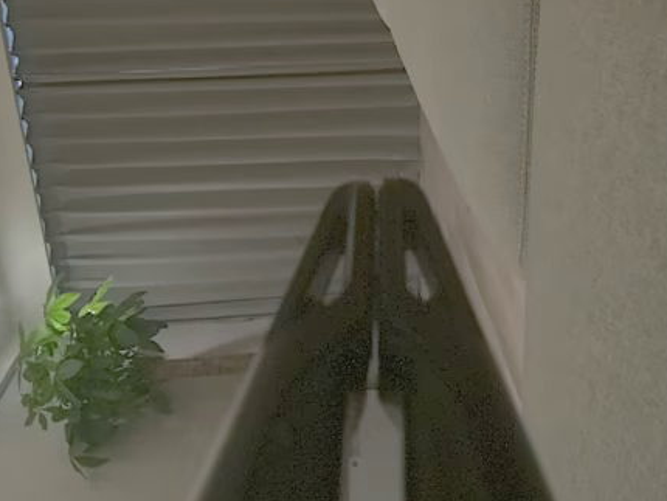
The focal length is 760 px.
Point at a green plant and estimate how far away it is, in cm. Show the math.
Pixel: (87, 362)
Opposite edges: (84, 294), (101, 464)
Size in the image = √((101 - 84)² + (464 - 294)²) = 171 px
Physical size ≈ 75.2 cm
Distance from the camera = focal length · physical size / size in the image = 760 · 75.2 / 171 = 334.2 cm
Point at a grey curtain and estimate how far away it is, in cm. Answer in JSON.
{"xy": [213, 36], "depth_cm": 377.7}
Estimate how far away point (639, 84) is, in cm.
25.8
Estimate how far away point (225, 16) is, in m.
3.747
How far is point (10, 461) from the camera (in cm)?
335.9
